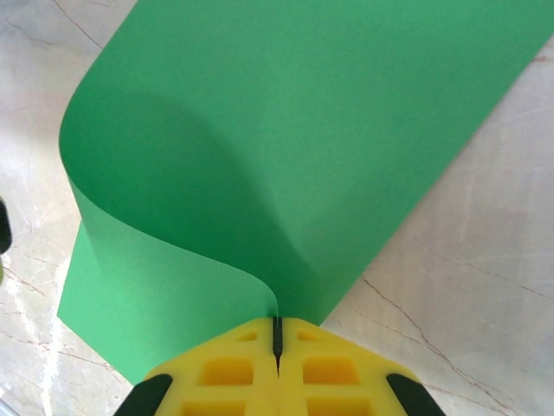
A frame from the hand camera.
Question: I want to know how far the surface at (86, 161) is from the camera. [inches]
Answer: around 4.7 inches

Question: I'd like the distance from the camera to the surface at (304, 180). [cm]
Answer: around 9.1 centimetres

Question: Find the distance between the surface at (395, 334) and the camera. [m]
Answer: around 0.094 metres

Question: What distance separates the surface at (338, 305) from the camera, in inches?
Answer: around 3.9 inches

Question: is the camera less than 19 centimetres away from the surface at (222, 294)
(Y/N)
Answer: Y

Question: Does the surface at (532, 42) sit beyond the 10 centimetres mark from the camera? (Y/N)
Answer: N

